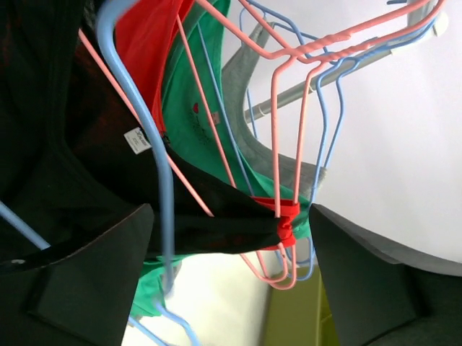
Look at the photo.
Test item: indicate whether the white label is located left or right of the gripper.
Answer:
left
how much further forward from fingertips to the white label
(in cm)
Answer:
10.0 cm
